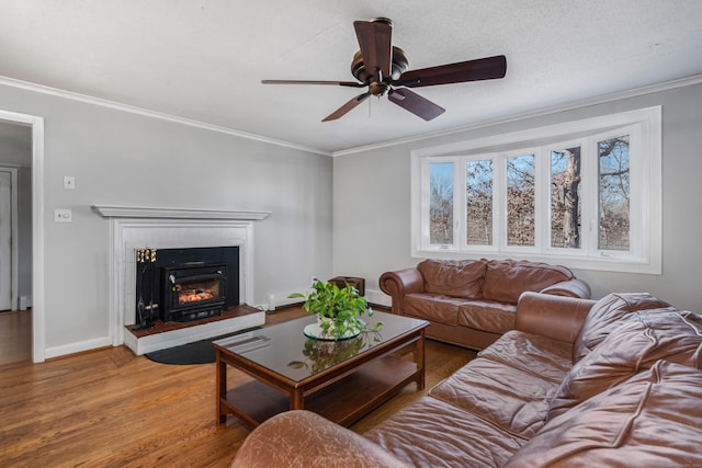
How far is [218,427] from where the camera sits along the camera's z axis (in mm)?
1944

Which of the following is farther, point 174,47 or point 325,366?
point 174,47

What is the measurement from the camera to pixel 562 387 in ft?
4.03

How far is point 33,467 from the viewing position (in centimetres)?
163

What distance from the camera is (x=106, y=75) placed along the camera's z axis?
2.68 metres

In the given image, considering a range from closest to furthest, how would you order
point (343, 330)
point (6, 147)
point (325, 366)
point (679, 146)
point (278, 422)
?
1. point (278, 422)
2. point (325, 366)
3. point (343, 330)
4. point (679, 146)
5. point (6, 147)

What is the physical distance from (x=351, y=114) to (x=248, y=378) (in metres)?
2.77

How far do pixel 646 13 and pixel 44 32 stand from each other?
12.1 ft

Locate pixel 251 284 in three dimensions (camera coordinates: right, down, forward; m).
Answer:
(-1.31, 0.66, 4.33)

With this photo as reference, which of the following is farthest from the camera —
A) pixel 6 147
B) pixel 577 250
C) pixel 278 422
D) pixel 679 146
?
pixel 6 147

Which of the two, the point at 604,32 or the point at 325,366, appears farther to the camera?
the point at 604,32

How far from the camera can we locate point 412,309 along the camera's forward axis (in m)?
3.46

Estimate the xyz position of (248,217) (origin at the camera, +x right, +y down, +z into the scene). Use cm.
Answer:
(-132, -21, 423)

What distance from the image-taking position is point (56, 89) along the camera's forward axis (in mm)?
2951

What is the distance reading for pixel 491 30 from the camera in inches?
81.8

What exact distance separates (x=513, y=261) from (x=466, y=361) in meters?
1.28

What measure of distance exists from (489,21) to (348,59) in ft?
3.17

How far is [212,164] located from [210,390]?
2680 millimetres

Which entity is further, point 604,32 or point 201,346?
point 201,346

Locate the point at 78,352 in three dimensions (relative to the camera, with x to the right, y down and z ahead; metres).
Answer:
(-2.56, 1.11, 3.09)

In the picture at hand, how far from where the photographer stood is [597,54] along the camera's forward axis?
2361 mm

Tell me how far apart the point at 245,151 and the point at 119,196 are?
61.2 inches

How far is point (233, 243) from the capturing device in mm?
4176
